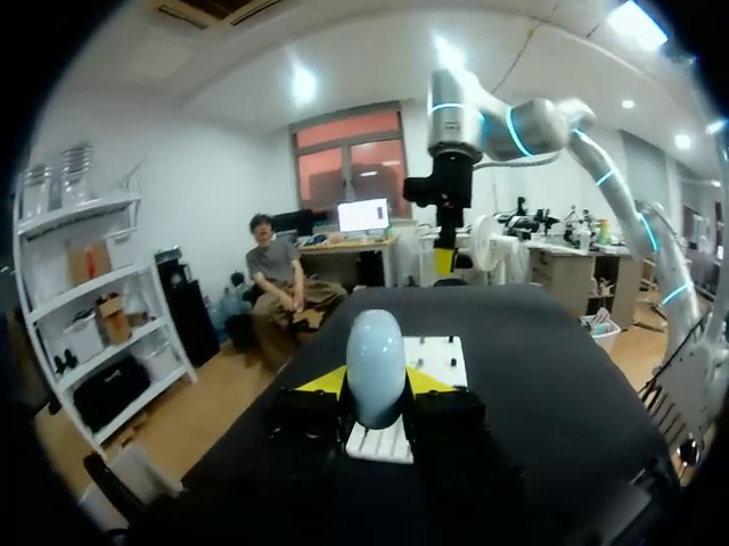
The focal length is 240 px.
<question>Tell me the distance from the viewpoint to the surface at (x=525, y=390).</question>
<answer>29.3 cm.</answer>
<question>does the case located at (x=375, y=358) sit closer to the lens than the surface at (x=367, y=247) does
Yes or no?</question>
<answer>Yes.</answer>
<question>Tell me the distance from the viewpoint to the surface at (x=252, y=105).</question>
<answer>192.8 cm.</answer>
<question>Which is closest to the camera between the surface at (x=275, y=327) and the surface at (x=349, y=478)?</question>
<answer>The surface at (x=349, y=478).</answer>
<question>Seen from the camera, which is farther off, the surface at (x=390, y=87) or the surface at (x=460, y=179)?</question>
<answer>The surface at (x=390, y=87).</answer>
